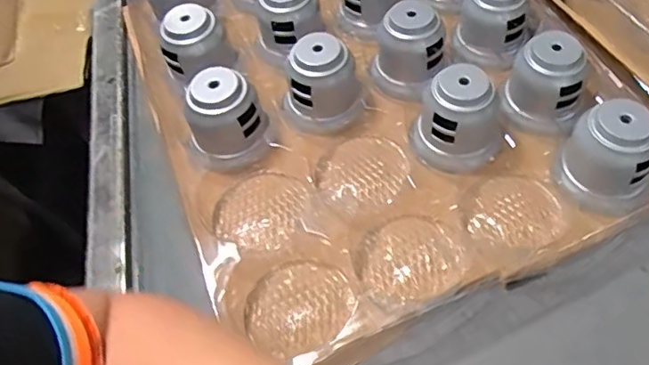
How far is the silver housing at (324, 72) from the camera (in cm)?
56.9
